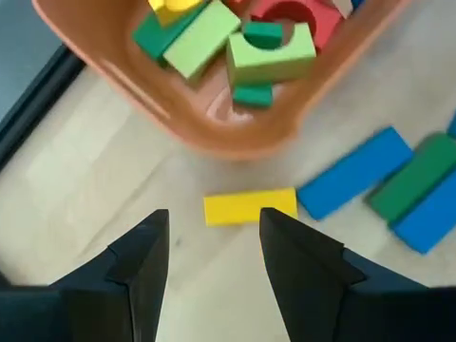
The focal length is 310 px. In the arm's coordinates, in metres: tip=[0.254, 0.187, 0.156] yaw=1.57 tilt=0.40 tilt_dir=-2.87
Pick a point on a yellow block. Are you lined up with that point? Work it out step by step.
Yellow block: at (249, 206)
Spot straight below the gripper: (219, 202)
Gap right in the picture ≈ 0.025 m
Gap up in the picture ≈ -0.004 m
Picture right, in the arm's axes = (cos(yaw), sin(yaw)) = (cos(1.57), sin(1.57)) = (0.001, 1.000)
Picture up, in the arm's axes = (-sin(yaw), cos(yaw)) = (-1.000, 0.001)
Move = gap right × picture right + gap up × picture up = 0.025 × (0.001, 1.000) + (-0.004) × (-1.000, 0.001) = (0.004, 0.025) m
Target = tip + move = (0.254, 0.187) + (0.004, 0.025) = (0.258, 0.212) m
Length of the move = √(0.004² + 0.025²) = 0.025 m
Lined up (within 0.02 m)? 0.025 ≥ 0.02, so no
